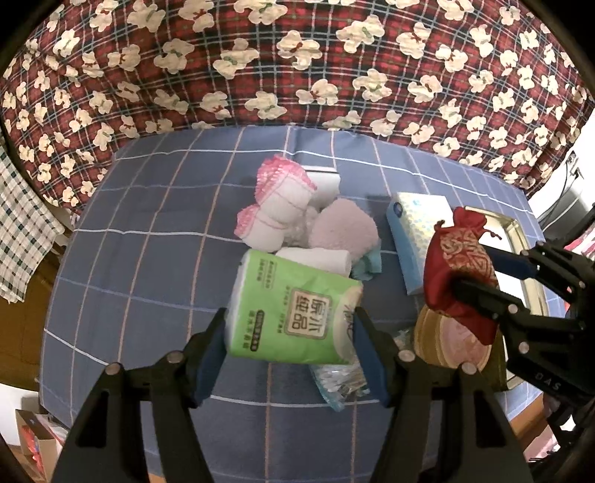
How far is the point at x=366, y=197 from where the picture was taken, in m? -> 0.34m
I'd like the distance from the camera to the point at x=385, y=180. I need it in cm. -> 36cm
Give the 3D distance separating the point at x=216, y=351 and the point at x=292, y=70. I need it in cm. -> 40cm
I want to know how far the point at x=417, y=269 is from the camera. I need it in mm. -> 231mm
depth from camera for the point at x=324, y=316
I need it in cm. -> 11cm
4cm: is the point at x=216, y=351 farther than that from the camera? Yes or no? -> yes
